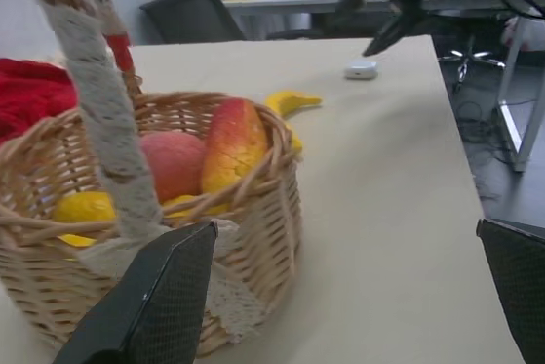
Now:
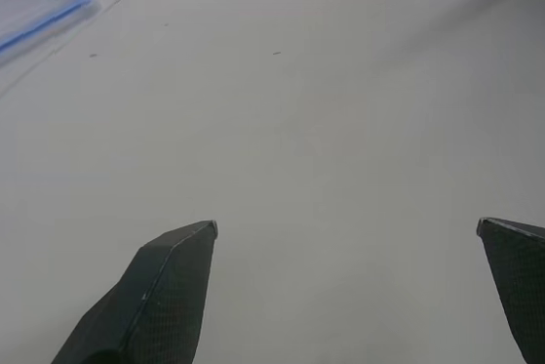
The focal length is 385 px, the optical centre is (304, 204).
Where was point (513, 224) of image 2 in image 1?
on the gripper
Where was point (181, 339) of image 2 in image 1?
on the gripper
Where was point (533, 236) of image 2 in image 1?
on the gripper
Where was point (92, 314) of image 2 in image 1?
on the gripper
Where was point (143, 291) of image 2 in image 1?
on the gripper
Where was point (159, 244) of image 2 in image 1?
on the gripper
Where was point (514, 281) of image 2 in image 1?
on the gripper
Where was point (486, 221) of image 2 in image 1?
on the gripper
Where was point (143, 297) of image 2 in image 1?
on the gripper
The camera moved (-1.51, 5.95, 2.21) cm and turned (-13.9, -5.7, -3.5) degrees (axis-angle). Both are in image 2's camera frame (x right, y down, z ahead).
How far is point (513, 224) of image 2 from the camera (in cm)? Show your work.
Match in image 1: it moves with the camera, so can't triangulate
Estimated depth ≈ 9.1 cm
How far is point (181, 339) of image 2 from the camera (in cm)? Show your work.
Match in image 1: it moves with the camera, so can't triangulate
Estimated depth ≈ 7.3 cm
